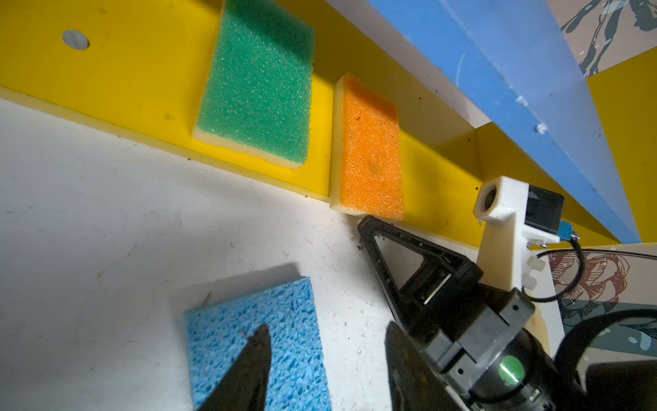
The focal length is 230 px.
The picture puts the surface at (195, 23) at a depth of 15.7 centimetres.
The picture puts the surface at (87, 176) at a depth of 12.0 centimetres.
The picture puts the surface at (156, 368) at a depth of 11.9 centimetres.
The picture puts the surface at (118, 363) at a depth of 11.2 centimetres.
The picture puts the surface at (255, 391) at a depth of 7.5 centimetres.
